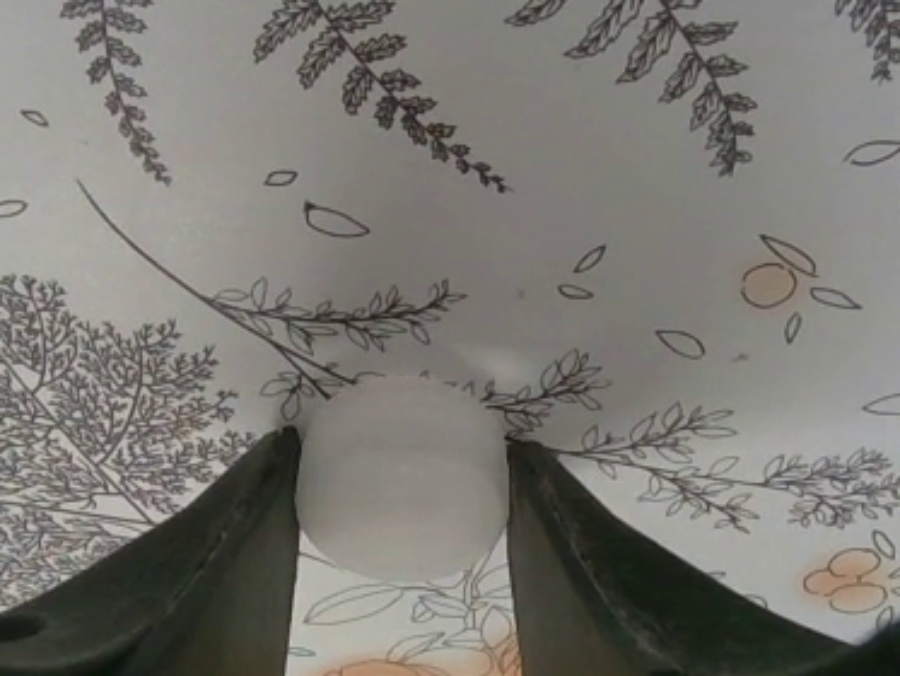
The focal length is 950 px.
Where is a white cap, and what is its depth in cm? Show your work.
Position in the image: (404, 471)
Edges: (402, 377), (402, 583)
Apparent size = 583 − 377 = 206 px
Physical size ≈ 3.0 cm
Distance = focal length × physical size / apparent size = 950 × 3.0 / 206 = 13.8 cm
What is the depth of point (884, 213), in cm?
12.1
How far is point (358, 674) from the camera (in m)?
0.186
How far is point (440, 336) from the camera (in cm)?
13.5
